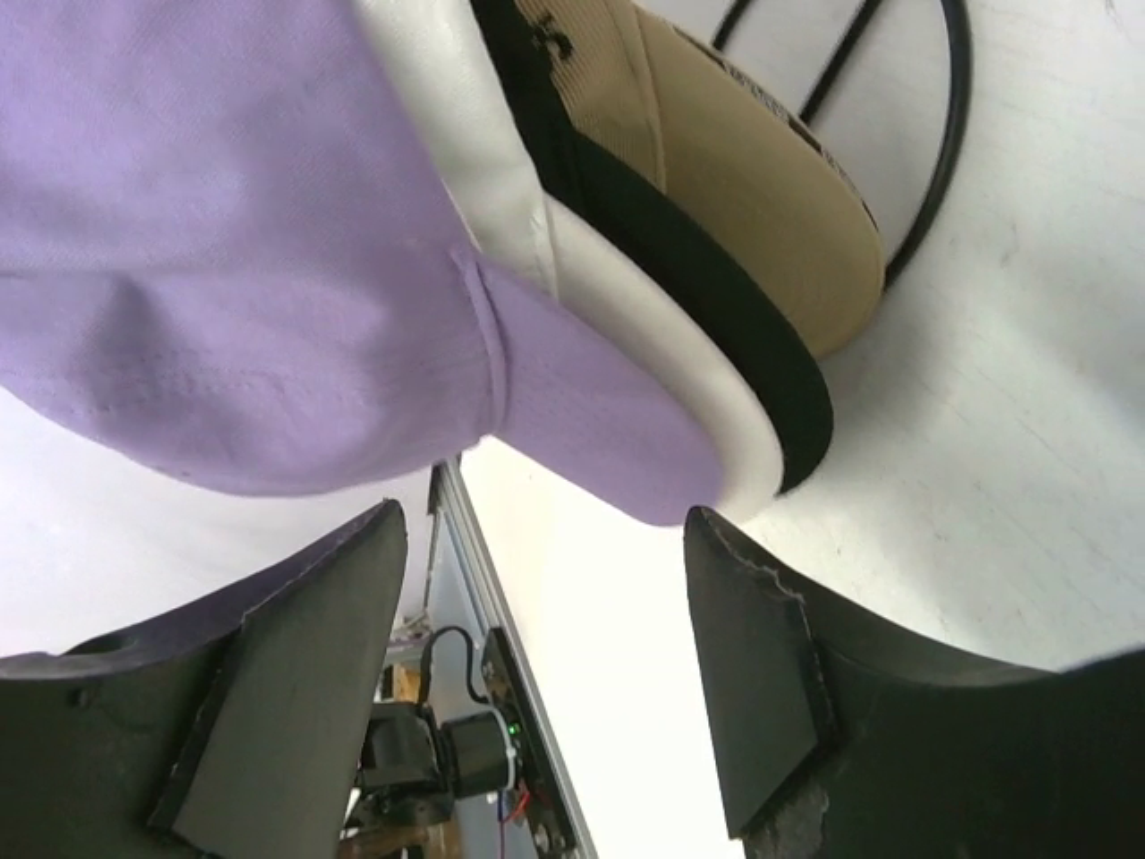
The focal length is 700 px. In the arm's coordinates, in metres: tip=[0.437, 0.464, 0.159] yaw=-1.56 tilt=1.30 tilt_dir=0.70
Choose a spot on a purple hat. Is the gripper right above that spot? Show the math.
Purple hat: pixel (253, 299)
Spot straight below the gripper: (967, 491)
Offset right in the picture ≈ -0.016 m
Offset up in the picture ≈ 0.044 m
Picture right, in the arm's axes = (cos(yaw), sin(yaw)) = (cos(-1.56), sin(-1.56)) = (0.011, -1.000)
Picture up, in the arm's axes = (-sin(yaw), cos(yaw)) = (1.000, 0.011)
Move = offset right × picture right + offset up × picture up = -0.016 × (0.011, -1.000) + 0.044 × (1.000, 0.011) = (0.044, 0.016) m
Goal = tip + move = (0.437, 0.464) + (0.044, 0.016) = (0.481, 0.480) m
Distance to move = √(0.044² + 0.016²) = 0.047 m
Lined up (within 0.02 m)? 0.047 ≥ 0.02, so no
